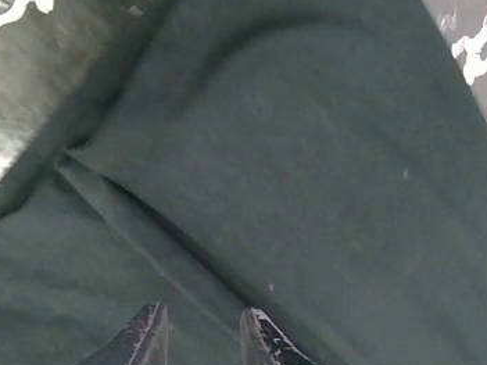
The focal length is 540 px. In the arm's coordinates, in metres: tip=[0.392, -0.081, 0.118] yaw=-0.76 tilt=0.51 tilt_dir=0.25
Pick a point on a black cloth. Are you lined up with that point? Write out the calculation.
Black cloth: at (296, 160)
Spot straight below the gripper: (136, 199)
Gap right in the image ≈ 0.076 m
Gap up in the image ≈ 0.014 m
Image right, in the arm's axes = (cos(yaw), sin(yaw)) = (cos(-0.76), sin(-0.76)) = (0.725, -0.689)
Image up, in the arm's axes = (-sin(yaw), cos(yaw)) = (0.689, 0.725)
Move = gap right · image right + gap up · image up = 0.076 · (0.725, -0.689) + 0.014 · (0.689, 0.725) = (0.065, -0.042) m
Goal = tip + move = (0.392, -0.081) + (0.065, -0.042) = (0.457, -0.123) m
Distance to move = √(0.065² + (-0.042)²) = 0.077 m
Lined up (within 0.02 m)? 0.077 ≥ 0.02, so no
